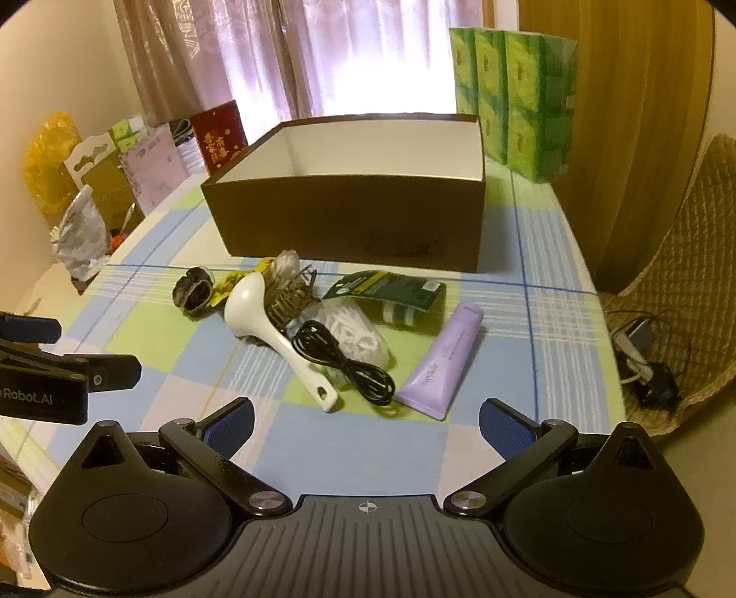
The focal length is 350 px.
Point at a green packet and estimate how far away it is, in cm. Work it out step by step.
Pixel: (412, 291)
Edge pixels: (334, 283), (439, 295)
Apparent span = √((439 - 334)² + (295 - 283)²) = 106 px
Real span ≈ 11.3 cm
Distance = focal length × real span / apparent span = 350 × 11.3 / 106 = 37.3 cm
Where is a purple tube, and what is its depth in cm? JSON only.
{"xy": [428, 391], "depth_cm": 28.2}
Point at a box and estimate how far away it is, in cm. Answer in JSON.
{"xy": [389, 190], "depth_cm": 33.1}
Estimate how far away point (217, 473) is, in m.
0.064
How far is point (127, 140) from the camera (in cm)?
115.0
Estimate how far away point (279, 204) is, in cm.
38.1
